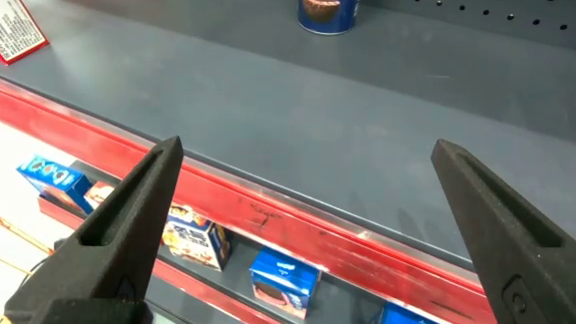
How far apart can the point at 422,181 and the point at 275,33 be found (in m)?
0.248

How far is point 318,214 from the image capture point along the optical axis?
25.4 cm

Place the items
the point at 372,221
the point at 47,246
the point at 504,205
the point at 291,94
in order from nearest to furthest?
the point at 504,205 → the point at 372,221 → the point at 291,94 → the point at 47,246

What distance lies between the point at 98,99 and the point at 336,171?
23.9 centimetres

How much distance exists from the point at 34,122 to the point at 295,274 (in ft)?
1.187

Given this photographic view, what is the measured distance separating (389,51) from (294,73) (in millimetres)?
117

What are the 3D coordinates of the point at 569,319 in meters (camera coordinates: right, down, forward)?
(0.055, 0.031, 0.064)

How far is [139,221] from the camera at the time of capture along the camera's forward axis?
0.086 metres

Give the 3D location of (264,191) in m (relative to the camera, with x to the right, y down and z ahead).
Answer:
(-0.019, 0.024, 0.265)

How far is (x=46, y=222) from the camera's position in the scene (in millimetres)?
1194

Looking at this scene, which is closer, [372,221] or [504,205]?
[504,205]

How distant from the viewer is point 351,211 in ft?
0.827

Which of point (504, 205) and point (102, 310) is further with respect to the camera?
point (504, 205)

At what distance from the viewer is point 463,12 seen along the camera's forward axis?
38.8 cm

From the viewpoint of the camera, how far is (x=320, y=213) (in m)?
0.253

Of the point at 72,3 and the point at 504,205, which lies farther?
the point at 72,3

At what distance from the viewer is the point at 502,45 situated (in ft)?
1.269

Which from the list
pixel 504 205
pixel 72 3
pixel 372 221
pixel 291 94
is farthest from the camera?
pixel 72 3

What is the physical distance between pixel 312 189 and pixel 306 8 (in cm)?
22.8

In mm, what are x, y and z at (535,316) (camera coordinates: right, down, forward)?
(55, 35, 74)

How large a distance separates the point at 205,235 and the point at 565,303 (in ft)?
1.633

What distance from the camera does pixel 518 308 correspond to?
0.079 metres

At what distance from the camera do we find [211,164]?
0.897 feet
